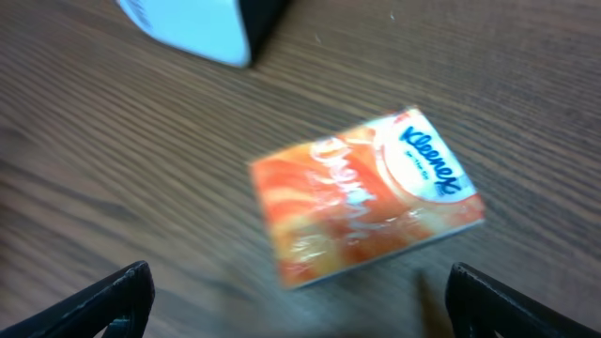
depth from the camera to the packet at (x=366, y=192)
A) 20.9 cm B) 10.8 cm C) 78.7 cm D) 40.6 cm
B
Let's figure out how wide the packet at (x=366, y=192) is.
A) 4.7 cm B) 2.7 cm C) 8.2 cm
A
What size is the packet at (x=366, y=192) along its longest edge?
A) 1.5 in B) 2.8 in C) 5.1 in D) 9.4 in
B
